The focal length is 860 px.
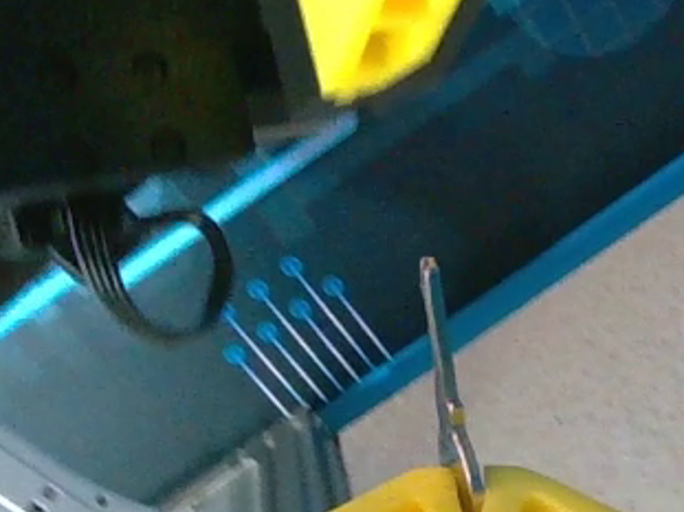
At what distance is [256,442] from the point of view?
2.786 ft

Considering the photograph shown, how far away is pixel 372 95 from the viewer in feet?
0.511

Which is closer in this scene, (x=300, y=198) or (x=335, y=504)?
(x=335, y=504)

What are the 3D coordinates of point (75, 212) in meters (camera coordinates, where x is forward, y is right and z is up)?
(0.206, -0.060, 0.010)

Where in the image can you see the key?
[445,359]

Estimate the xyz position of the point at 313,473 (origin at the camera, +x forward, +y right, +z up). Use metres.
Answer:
(0.748, -0.022, -0.182)

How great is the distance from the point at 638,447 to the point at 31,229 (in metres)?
0.443

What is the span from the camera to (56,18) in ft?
0.507

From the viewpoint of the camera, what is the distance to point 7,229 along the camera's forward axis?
234 millimetres

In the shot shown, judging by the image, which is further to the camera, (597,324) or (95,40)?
(597,324)

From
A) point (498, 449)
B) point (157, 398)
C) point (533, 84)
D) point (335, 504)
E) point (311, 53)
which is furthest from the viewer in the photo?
point (157, 398)

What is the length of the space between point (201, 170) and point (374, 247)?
641 mm

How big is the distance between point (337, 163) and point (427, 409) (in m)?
0.227

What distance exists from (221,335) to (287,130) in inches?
25.47

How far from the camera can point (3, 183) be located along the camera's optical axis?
0.475 feet

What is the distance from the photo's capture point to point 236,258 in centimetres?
78.7

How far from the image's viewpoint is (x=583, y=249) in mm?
781

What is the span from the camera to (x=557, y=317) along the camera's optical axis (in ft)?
2.335
